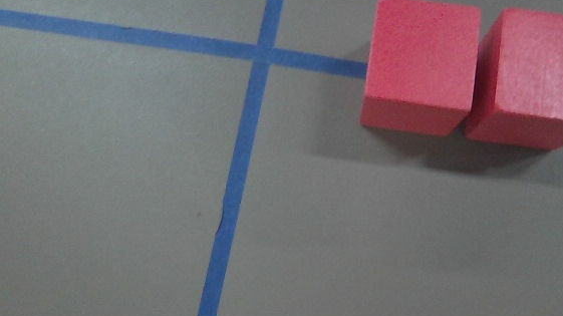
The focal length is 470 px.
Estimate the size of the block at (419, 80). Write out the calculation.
True size ~ 6.6 cm
Opposite edges: (413, 132), (430, 2)
Apparent size = sqrt((430 - 413)**2 + (132 - 2)**2) = 131 px
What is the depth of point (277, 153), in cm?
26.1
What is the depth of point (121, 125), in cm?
26.5
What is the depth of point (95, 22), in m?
0.274
